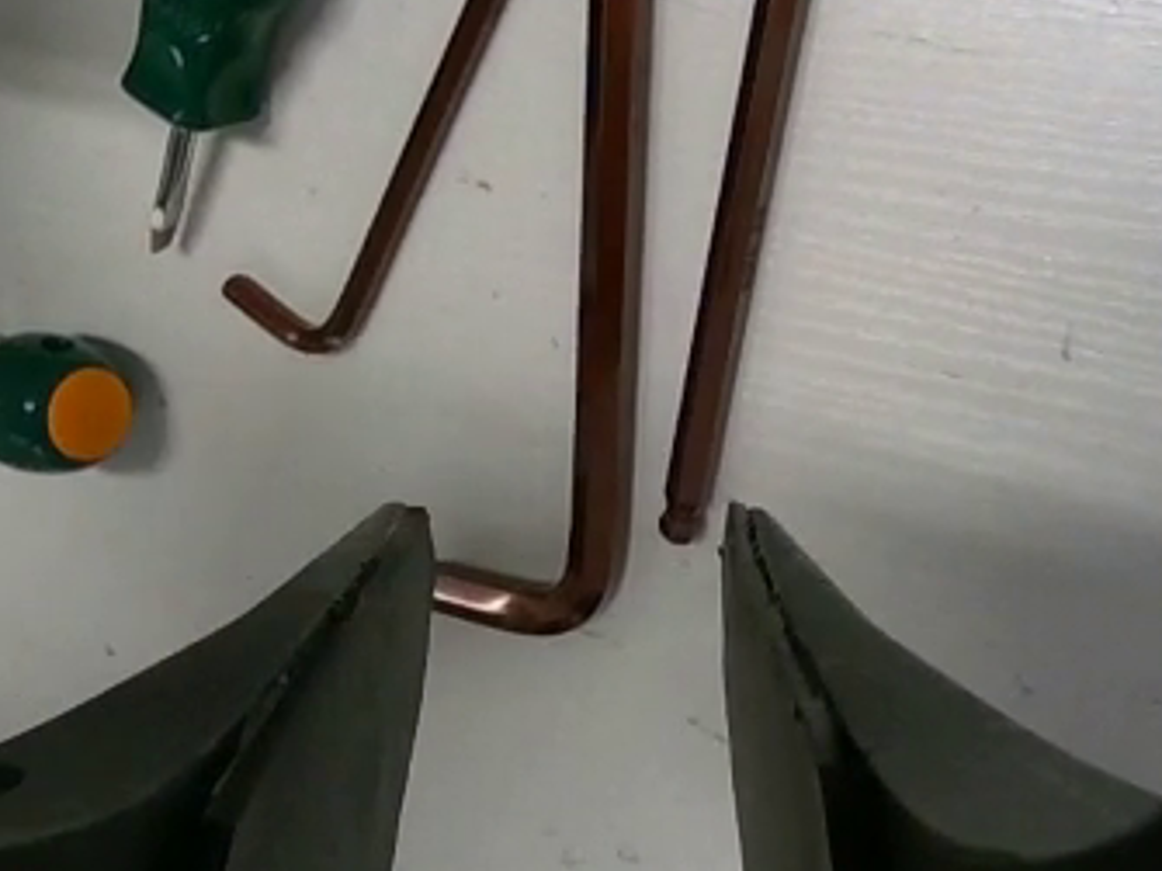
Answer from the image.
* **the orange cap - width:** 2.2 centimetres
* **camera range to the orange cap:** 31.9 centimetres
